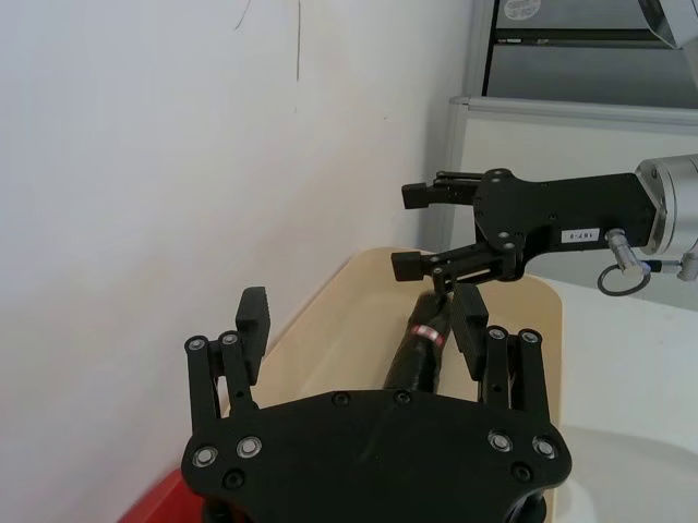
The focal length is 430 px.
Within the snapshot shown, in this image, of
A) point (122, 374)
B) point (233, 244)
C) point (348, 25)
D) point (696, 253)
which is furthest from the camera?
point (348, 25)

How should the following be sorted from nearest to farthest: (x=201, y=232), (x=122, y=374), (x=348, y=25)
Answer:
(x=122, y=374), (x=201, y=232), (x=348, y=25)

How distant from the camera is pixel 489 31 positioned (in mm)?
935

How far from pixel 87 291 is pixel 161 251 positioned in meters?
0.056

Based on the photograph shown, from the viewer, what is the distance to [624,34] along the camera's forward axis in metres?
1.068

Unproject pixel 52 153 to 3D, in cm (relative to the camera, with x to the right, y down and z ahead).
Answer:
(-13.9, -5.1, 20.0)

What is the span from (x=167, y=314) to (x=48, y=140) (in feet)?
0.451

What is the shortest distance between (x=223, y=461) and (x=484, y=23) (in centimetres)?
104.3

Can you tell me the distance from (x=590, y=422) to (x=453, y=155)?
538 millimetres

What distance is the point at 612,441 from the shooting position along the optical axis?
1.539 ft

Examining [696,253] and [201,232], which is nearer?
[696,253]

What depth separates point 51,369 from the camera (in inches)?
8.71

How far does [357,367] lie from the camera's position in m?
0.502

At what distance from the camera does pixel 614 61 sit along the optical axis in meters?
1.103

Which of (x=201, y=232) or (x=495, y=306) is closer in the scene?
(x=201, y=232)

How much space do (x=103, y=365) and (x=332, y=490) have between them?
7.90 inches

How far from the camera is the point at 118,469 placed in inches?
10.82

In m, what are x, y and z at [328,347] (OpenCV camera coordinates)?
(-0.023, 0.104, 0.520)

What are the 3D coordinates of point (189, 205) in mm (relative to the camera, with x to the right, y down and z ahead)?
(-108, -38, 292)

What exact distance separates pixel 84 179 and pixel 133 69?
64mm

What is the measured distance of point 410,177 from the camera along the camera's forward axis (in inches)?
28.68

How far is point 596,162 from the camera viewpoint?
2.485 ft

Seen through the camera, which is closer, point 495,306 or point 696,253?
point 696,253
